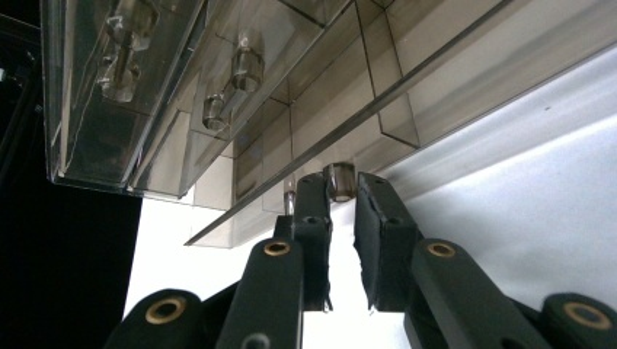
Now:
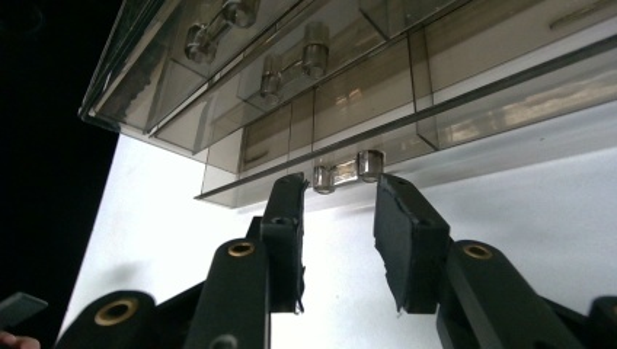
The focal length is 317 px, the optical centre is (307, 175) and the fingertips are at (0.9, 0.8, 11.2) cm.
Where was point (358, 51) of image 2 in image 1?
[299, 49]
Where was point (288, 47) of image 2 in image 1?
[224, 65]
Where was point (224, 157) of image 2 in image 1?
[213, 196]
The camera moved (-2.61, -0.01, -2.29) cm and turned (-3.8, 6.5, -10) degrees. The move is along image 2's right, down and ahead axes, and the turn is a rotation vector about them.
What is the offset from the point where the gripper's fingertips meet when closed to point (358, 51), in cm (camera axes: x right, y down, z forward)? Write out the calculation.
Match in image 1: (299, 49)
Lens distortion: small
Without the rotation = (299, 49) rotated by (3.8, -6.5, 10) degrees = (287, 21)
Shift in x = 287 - 358 = -71 px
Pixels from centre = 287 - 307 = -20 px
Depth = (focal length * move right - pixels from centre * move ahead) / shift = (317 * (-2.61) - (-20) * (-2.29)) / (-71) = (-827.37 - 45.8) / (-71) = -873.17 / (-71) = 12.3 cm
Right of the camera = (x - centre x) * depth / focal length = (358 - 307) * 12.3 / 317 = 2.0 cm
Down from the camera = (y - centre y) * depth / focal length = (51 - 175) * 12.3 / 317 = -4.8 cm
From the fingertips = (right, down, depth) - fingertips = (2.0, -4.8, 12.3) - (0.9, 0.8, 11.2) = (1.1, -5.6, 1.1) cm
Between the fingers? no
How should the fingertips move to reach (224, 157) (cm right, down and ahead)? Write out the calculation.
Match in image 1: (213, 196)
Lens distortion: small
Without the rotation = (213, 196) rotated by (3.8, -6.5, 10) degrees = (172, 155)
Shift in x = 172 - 224 = -52 px
Pixels from centre = 172 - 307 = -135 px
Depth = (focal length * move right - pixels from centre * move ahead) / shift = (317 * (-2.61) - (-135) * (-2.29)) / (-52) = (-827.37 - 309.15) / (-52) = -1136.52 / (-52) = 21.9 cm
Right of the camera = (x - centre x) * depth / focal length = (224 - 307) * 21.9 / 317 = -5.7 cm
Down from the camera = (y - centre y) * depth / focal length = (157 - 175) * 21.9 / 317 = -1.2 cm
From the fingertips = (right, down, depth) - fingertips = (-5.7, -1.2, 21.9) - (0.9, 0.8, 11.2) = (-6.6, -2.0, 10.7) cm
Between the fingers? no
